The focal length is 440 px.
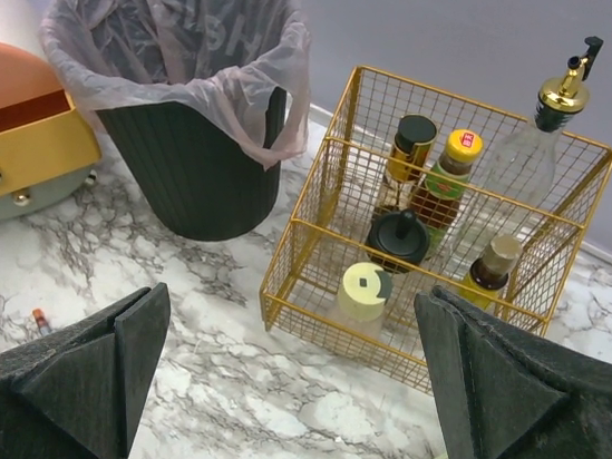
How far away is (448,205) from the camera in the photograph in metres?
0.453

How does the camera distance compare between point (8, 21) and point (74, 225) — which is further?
point (74, 225)

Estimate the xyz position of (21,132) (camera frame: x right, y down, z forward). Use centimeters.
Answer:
(-30.5, -10.5, 46.9)

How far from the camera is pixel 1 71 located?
456mm

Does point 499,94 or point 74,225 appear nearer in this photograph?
point 499,94

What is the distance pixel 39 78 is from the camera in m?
0.480

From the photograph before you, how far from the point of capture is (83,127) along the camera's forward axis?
503mm

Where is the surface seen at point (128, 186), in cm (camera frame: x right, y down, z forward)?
(-26.2, -6.3, 64.7)

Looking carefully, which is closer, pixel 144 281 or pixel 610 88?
pixel 610 88

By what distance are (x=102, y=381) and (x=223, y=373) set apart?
0.423 meters

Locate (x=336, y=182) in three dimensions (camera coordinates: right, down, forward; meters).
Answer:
(0.040, -0.063, 0.585)

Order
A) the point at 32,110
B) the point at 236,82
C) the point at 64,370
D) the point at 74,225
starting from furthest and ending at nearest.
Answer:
the point at 74,225
the point at 32,110
the point at 236,82
the point at 64,370

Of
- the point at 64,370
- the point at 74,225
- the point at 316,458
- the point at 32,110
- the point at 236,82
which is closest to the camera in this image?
the point at 64,370

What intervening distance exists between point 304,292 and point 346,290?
16.2 cm

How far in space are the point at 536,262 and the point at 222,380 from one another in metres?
0.375

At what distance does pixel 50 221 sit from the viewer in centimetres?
61.0

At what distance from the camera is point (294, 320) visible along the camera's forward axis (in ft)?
1.768

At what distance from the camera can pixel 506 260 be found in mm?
381

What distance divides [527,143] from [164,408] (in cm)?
45.5

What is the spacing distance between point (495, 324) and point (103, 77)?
0.364 meters

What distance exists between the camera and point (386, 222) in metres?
0.450

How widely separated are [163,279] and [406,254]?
31.8cm

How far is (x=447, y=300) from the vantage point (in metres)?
0.124
